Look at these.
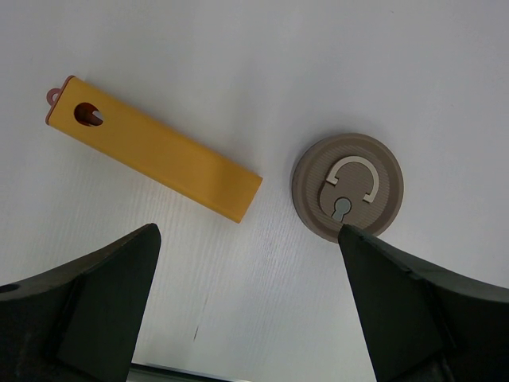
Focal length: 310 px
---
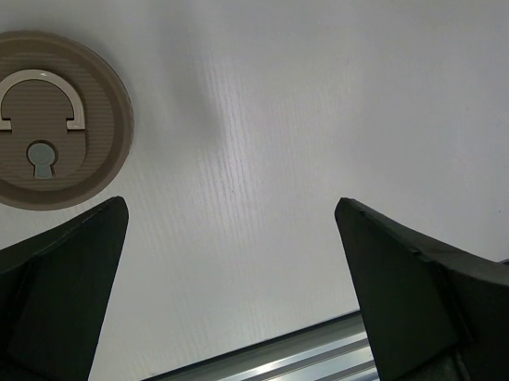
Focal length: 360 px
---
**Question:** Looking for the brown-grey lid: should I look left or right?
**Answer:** left

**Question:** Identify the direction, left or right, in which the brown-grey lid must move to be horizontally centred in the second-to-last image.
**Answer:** left

